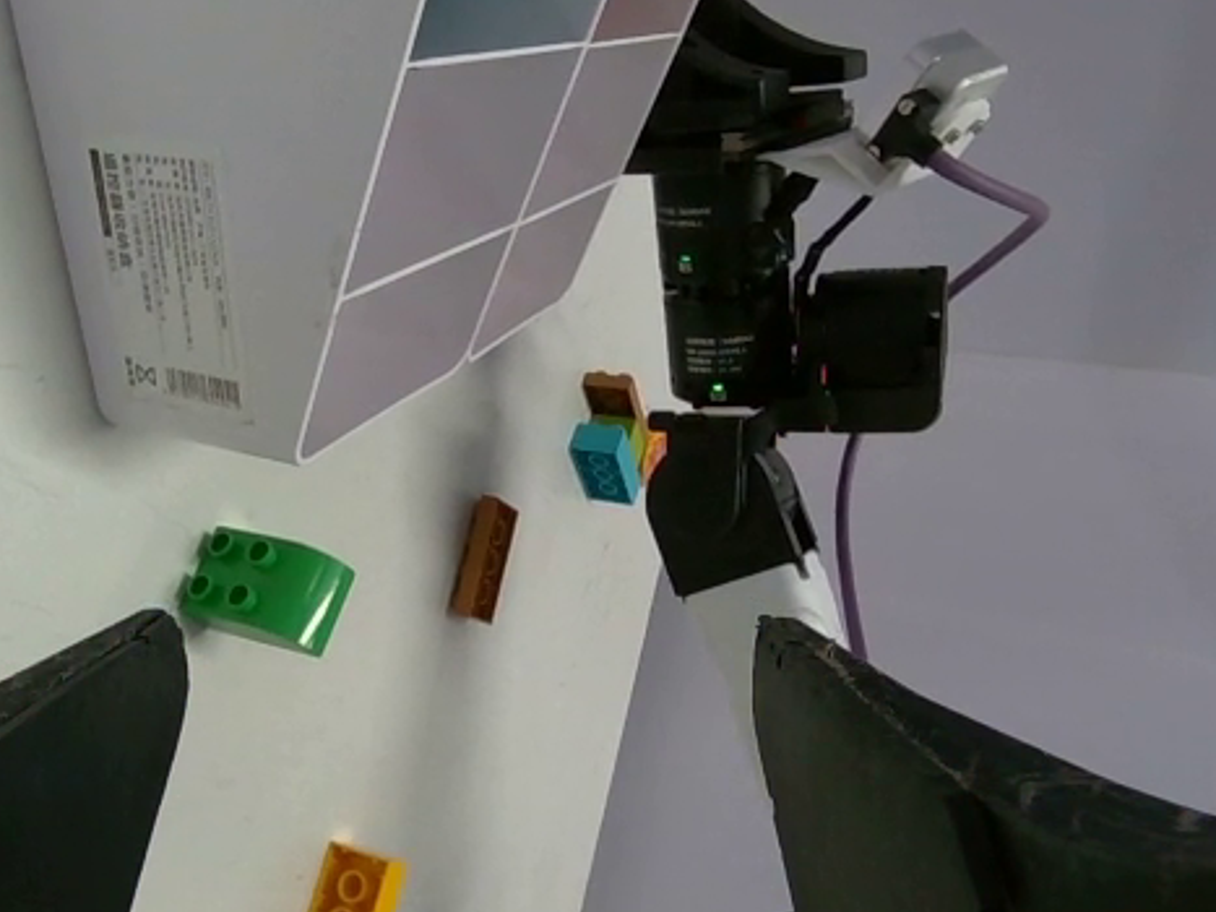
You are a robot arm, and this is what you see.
(1) A puck slides from the green lego at (264, 590) horizontally toward the right border of the image. Will it go over the image's central vertical line?
Solution: yes
(2) If the green lego at (264, 590) and the brown lego at (488, 540) got mixed up and traded places, where would the brown lego at (488, 540) sit relative to the green lego at (264, 590) afterward, right or left?
Solution: left
(3) Would the green lego at (264, 590) need a longer hook than the brown lego at (488, 540) to pull it in to the camera?
Solution: no
